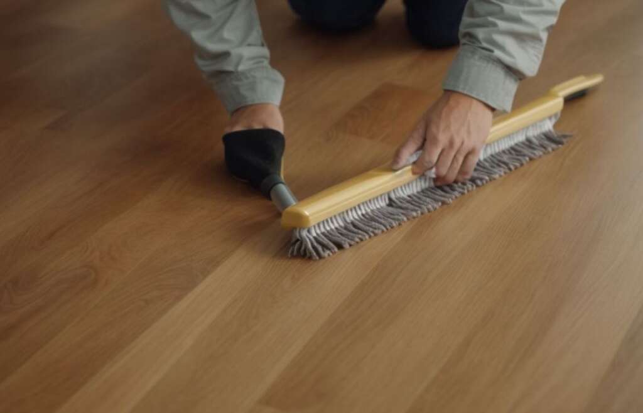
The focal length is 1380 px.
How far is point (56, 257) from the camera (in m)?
1.972
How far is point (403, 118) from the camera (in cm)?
233.3
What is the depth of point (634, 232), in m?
1.976
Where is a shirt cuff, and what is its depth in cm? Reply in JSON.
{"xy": [481, 78], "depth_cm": 202.8}
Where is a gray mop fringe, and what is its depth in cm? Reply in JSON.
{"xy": [412, 200], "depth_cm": 203.3}
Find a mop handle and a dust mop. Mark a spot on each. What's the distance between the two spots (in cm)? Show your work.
Mop handle: pixel (404, 174), depth ≈ 199.7 cm
Dust mop: pixel (387, 185), depth ≈ 198.1 cm
Offset in the image plane ≈ 2.9 cm
Depth offset = 199.7 − 198.1 = 1.6 cm
Straight-line distance = √(offset in the image plane² + depth offset²) = √(2.9² + 1.6²) = 3.3 cm
